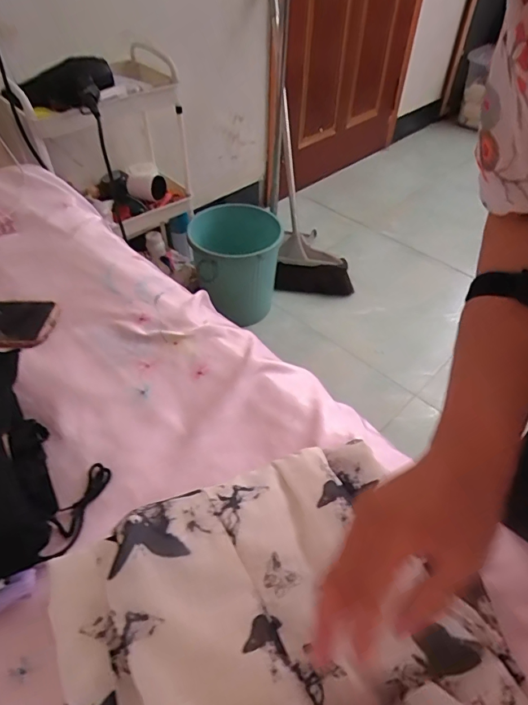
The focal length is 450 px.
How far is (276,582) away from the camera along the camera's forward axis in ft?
1.15

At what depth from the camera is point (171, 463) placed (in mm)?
495

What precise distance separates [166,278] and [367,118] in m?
2.03

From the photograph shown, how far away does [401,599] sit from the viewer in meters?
0.25

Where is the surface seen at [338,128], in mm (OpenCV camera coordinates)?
(357, -1068, 2175)

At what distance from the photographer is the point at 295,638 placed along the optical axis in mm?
334

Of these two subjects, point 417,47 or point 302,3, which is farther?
point 417,47

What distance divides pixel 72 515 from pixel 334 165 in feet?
7.21

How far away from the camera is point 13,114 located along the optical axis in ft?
3.06

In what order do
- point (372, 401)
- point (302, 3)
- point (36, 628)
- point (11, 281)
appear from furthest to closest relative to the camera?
point (302, 3) > point (372, 401) > point (11, 281) > point (36, 628)

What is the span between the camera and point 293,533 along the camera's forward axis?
380mm

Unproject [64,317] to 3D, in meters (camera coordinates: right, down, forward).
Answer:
(-0.282, -0.049, 0.639)

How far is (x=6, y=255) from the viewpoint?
0.76 metres

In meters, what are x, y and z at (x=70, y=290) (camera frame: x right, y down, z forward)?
(-0.288, -0.092, 0.674)

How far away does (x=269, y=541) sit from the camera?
375mm

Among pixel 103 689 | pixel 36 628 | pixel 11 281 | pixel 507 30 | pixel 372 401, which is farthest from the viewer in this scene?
pixel 372 401

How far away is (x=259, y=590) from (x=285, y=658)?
49 mm

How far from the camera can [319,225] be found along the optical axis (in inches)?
78.10

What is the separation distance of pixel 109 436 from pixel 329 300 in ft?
3.62

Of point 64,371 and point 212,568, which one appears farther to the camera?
point 64,371

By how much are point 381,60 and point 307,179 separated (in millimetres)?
690

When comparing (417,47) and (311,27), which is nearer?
(311,27)

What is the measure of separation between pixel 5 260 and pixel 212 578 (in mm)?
648
